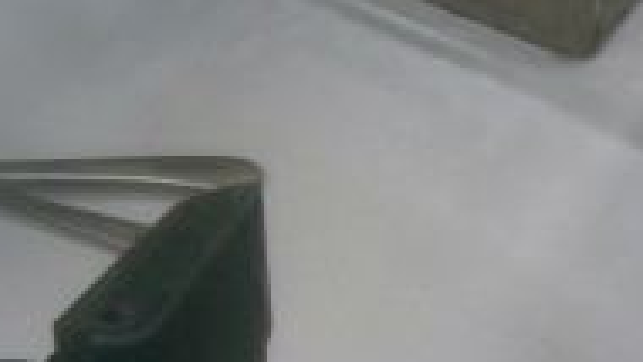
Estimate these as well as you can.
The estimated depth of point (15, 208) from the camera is 0.296 metres.
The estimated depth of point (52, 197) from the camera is 0.295 metres.
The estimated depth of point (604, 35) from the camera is 0.269 metres.
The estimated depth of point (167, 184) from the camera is 0.285 metres.
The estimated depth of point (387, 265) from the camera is 0.239 metres.
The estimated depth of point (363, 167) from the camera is 0.267 metres.
